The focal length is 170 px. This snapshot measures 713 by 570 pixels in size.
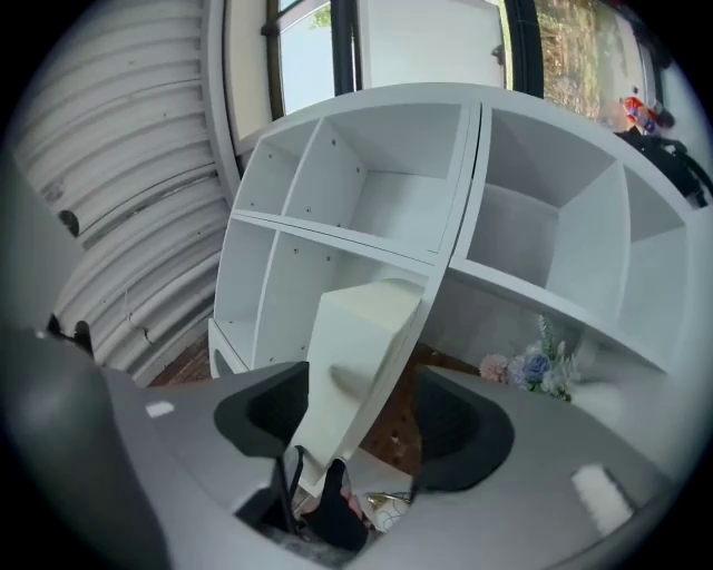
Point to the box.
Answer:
(357, 355)

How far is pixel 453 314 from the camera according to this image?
0.682 metres

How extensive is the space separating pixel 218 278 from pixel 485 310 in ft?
3.326

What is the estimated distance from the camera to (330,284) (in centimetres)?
53.8

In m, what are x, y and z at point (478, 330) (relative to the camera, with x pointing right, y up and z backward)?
(0.535, -0.212, -0.645)

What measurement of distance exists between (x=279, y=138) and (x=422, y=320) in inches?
24.44

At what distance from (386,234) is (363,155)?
0.237 m

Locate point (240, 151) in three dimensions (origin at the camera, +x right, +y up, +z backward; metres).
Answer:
(-0.825, 0.911, -0.845)

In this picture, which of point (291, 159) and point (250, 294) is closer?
point (291, 159)

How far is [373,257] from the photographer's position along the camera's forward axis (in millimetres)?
227

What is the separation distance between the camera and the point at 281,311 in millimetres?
399

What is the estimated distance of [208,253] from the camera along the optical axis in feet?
3.759

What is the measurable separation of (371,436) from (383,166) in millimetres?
1009

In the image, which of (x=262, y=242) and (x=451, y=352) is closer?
(x=262, y=242)

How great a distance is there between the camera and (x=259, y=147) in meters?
0.419

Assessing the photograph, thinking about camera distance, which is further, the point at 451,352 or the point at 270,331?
the point at 451,352

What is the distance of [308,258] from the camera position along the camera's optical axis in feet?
1.367

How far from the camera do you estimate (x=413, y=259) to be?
204 mm
